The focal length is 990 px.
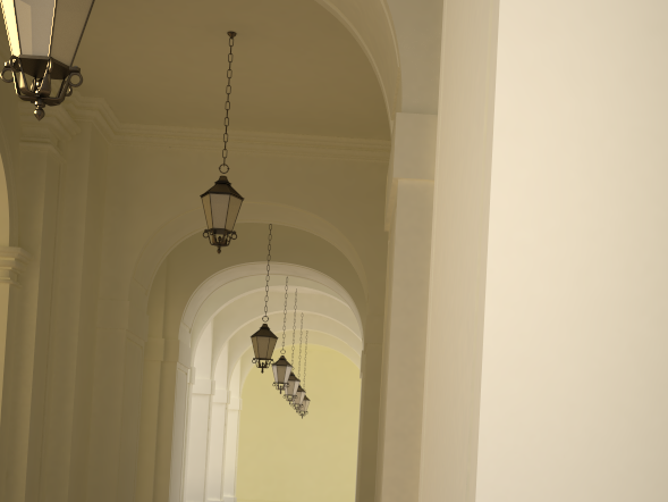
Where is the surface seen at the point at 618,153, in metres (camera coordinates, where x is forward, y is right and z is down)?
(1.91, 0.54, -0.18)

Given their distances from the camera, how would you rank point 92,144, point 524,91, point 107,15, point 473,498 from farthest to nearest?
point 92,144 > point 107,15 > point 524,91 > point 473,498

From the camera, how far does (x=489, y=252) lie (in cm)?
187

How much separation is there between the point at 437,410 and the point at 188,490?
26.1m

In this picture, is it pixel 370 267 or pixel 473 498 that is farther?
pixel 370 267

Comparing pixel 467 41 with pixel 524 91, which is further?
pixel 467 41

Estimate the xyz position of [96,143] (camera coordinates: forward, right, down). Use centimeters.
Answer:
(1489, -337, -148)

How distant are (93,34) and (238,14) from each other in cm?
195

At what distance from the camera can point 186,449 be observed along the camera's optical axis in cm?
2415

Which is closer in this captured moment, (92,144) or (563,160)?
(563,160)

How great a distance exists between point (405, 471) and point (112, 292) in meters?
9.69

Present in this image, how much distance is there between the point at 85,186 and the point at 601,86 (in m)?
13.1

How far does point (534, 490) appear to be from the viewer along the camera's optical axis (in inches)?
70.0

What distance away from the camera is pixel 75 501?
545 inches

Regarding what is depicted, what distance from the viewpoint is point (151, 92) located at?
46.3 feet

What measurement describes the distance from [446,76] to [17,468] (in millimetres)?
11133

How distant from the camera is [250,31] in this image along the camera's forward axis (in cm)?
1201

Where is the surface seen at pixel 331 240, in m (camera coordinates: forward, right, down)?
(16.36, -0.03, -0.16)

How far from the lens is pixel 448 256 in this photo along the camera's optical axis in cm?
266

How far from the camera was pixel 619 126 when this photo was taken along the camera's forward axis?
6.31 ft

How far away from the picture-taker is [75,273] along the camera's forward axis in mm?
14137

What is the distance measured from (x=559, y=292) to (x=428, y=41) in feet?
16.8

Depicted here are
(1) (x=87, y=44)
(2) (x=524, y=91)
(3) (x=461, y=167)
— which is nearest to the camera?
(2) (x=524, y=91)
